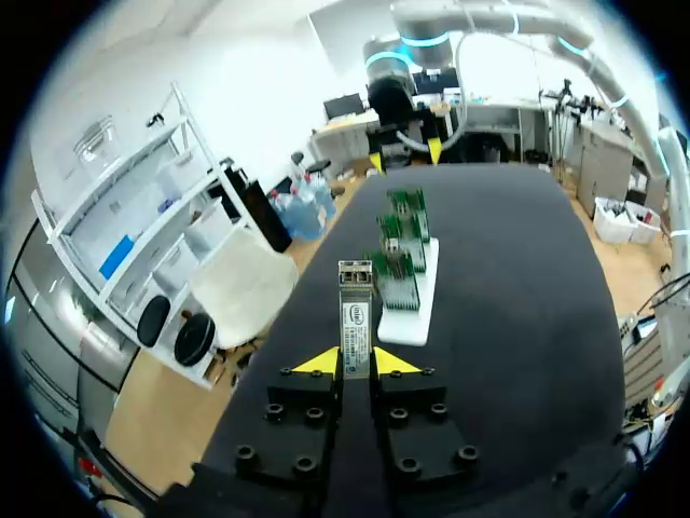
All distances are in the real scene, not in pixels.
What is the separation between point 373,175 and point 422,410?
0.848 meters

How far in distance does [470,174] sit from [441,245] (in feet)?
1.156

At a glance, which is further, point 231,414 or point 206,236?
point 206,236

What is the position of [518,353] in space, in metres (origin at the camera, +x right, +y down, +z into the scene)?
(0.236, 0.130, 0.249)

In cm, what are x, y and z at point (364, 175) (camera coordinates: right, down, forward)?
(12.6, -117.8, 286.0)

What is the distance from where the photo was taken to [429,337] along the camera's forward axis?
326 mm

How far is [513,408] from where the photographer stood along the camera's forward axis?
0.197 meters

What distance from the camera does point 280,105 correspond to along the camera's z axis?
85.68 inches

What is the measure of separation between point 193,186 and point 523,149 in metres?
3.320

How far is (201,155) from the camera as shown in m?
1.146

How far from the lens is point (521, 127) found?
1676mm

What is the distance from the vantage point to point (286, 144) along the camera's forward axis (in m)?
2.384

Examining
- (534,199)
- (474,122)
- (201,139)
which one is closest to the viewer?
(534,199)

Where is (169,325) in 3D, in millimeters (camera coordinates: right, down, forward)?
(-1303, 431, 1153)

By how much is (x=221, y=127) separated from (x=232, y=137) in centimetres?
16.7

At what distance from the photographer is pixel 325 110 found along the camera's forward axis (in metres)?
2.859

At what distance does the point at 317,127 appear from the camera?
9.119 feet

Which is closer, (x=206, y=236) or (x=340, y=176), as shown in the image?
(x=206, y=236)

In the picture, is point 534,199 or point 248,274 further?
point 248,274

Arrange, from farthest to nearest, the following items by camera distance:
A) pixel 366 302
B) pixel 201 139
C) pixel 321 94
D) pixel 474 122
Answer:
pixel 321 94, pixel 474 122, pixel 201 139, pixel 366 302

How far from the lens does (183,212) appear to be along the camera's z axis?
1.409 meters

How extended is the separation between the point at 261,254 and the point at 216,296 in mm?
360

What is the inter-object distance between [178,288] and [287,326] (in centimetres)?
114.6
